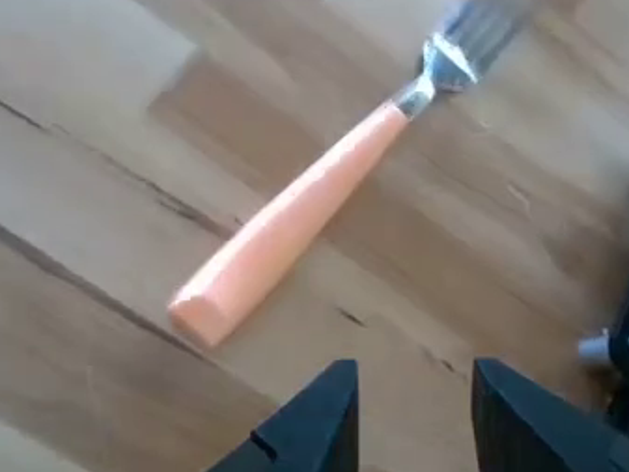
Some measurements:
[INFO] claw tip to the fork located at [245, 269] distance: 3.9 in
